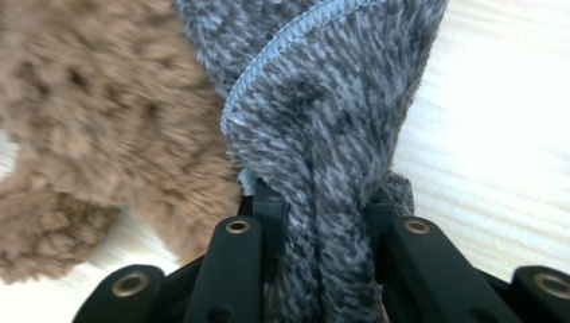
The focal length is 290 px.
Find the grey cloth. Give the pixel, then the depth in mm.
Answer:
[323, 121], 76 mm

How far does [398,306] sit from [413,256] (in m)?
0.015

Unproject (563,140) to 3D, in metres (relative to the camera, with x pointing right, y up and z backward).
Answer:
(0.153, 0.011, -0.159)

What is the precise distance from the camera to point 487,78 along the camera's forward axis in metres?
0.171

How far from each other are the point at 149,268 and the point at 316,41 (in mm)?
66

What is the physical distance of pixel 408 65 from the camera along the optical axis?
0.248 ft

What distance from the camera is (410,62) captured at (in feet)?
0.248

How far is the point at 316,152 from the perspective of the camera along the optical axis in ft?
0.252

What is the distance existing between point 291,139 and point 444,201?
11.9 centimetres

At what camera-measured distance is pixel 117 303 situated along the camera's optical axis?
52mm

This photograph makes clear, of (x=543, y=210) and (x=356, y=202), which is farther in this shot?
(x=543, y=210)

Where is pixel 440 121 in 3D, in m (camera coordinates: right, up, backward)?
(0.091, 0.023, -0.169)

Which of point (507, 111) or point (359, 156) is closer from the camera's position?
point (359, 156)

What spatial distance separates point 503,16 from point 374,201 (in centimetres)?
17.8

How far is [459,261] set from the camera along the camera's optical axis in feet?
0.198

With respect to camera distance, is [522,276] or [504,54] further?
[504,54]

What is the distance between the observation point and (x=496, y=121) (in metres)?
0.165

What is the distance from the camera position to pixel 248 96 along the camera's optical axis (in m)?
0.080
